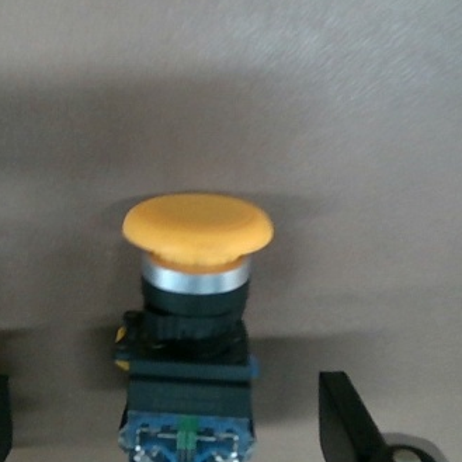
1. Determine whether the yellow cap at column 198, row 233 lies to the right or left of the gripper in image coordinates.
Right
2. gripper needs to close in on the yellow cap at column 198, row 233 — up or down in the frame?
Up
